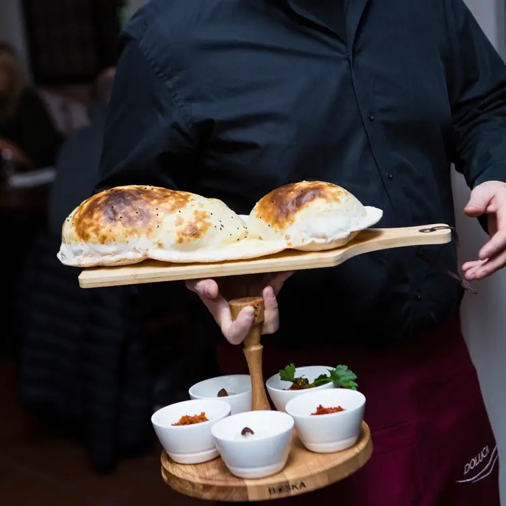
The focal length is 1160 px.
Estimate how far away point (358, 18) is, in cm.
156.6
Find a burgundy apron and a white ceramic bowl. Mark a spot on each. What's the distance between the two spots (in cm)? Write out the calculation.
Burgundy apron: at (408, 421), depth: about 158.1 cm
White ceramic bowl: at (256, 445), depth: about 120.7 cm
Difference across the image: about 20.9 cm
Depth difference = 158.1 - 120.7 = 37.4 cm
Straight-line distance = sqrt(difference across the image^2 + depth difference^2) = sqrt(20.9^2 + 37.4^2) = 42.8 cm
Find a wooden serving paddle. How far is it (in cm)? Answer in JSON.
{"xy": [270, 261], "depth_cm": 128.8}
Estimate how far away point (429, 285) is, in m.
1.58
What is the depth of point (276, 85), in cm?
154.5
